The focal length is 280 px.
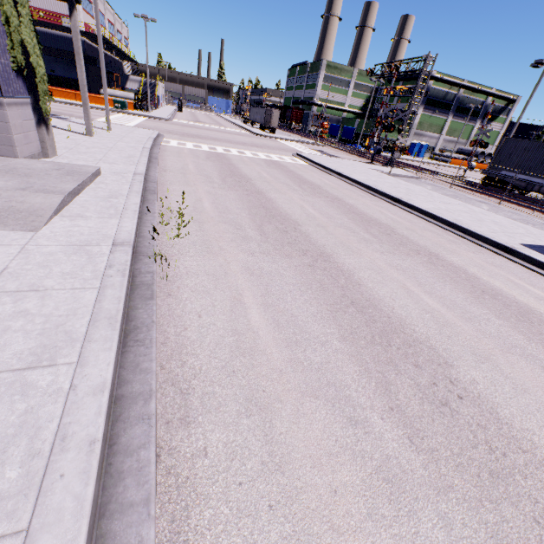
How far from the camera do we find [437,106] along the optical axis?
5664 cm

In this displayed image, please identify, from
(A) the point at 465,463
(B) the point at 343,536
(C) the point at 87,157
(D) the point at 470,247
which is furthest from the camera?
(C) the point at 87,157

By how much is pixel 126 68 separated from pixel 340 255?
8322cm

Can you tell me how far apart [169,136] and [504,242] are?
73.8ft

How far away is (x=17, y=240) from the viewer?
4640 millimetres

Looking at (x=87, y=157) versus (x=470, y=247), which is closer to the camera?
(x=470, y=247)

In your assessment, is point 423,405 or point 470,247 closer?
point 423,405

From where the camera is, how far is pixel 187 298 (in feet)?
14.7

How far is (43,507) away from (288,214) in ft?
27.8

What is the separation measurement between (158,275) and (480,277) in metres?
7.84

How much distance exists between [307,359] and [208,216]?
547cm

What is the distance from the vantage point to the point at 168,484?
230 centimetres

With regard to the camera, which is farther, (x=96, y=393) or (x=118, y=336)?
(x=118, y=336)

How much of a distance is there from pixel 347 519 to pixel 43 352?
3.27 meters

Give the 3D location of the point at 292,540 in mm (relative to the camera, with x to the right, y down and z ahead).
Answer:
(156, 2053, 2125)

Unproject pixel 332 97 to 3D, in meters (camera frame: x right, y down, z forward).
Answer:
(14.23, -41.25, 65.28)

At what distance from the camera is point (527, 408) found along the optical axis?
3660 millimetres

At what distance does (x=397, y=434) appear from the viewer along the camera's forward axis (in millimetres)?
3030

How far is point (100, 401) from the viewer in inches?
98.8

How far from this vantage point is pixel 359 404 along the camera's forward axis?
10.8 ft

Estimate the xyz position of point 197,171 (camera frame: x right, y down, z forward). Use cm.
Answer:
(-339, -454, 1254)

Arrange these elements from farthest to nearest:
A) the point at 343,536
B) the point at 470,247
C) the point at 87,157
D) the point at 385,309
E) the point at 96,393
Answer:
1. the point at 87,157
2. the point at 470,247
3. the point at 385,309
4. the point at 96,393
5. the point at 343,536

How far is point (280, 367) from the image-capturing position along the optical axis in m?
3.56
